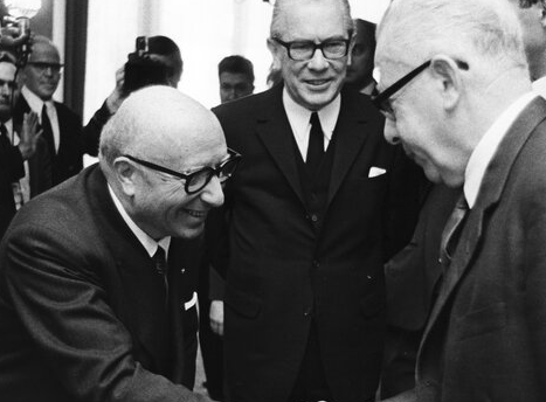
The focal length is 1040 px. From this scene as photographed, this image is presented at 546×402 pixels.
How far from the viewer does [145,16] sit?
839 cm

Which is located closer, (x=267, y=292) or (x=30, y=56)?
(x=267, y=292)

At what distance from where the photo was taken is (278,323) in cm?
273

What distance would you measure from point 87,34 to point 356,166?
18.9 ft

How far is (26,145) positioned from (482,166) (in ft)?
10.0

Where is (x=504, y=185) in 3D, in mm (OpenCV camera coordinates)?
(301, -21, 1347)

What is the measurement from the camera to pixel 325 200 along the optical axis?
2.74 meters

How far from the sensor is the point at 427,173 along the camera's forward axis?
1658 millimetres

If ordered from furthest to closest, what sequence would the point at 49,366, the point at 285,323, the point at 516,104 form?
the point at 285,323 > the point at 49,366 > the point at 516,104

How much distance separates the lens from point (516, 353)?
1303 mm

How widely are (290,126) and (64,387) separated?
1.13m

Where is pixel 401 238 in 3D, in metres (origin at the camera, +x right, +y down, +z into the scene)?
(0.36, 0.11, 2.88)

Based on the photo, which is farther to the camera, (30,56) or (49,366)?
(30,56)

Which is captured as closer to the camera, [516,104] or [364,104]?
[516,104]

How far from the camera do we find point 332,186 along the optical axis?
2721 millimetres

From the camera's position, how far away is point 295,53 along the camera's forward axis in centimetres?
272

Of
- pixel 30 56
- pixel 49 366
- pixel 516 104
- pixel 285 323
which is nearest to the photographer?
pixel 516 104

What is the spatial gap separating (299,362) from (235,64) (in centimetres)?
355

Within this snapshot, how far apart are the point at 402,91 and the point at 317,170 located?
49.9 inches

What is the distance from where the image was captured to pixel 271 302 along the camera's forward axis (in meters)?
2.72

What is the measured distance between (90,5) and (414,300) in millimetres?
5855

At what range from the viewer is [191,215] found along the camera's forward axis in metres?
2.06

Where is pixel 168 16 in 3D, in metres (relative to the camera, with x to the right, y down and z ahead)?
(-0.84, -1.49, 8.44)
